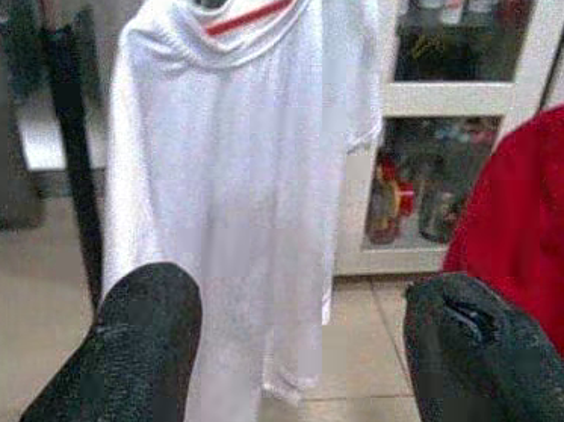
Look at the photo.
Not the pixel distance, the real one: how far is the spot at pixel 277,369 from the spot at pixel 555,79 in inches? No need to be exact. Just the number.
31
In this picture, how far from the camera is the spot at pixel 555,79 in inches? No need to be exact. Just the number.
46
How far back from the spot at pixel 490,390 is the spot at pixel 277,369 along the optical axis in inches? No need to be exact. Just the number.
28
